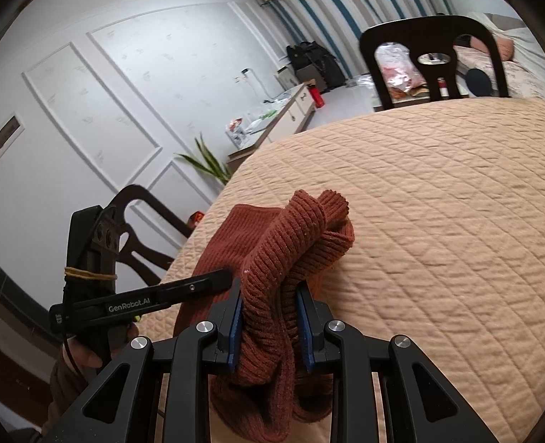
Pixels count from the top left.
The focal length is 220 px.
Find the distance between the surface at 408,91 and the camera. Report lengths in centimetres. ~85.3 cm.
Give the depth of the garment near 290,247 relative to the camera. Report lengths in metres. ~0.097 m.
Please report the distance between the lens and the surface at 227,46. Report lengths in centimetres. ~189.2 cm.
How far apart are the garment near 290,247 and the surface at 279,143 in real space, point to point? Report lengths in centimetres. ~44.5 cm.
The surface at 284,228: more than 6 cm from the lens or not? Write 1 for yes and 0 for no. 1
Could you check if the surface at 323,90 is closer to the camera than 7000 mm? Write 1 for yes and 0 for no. 1
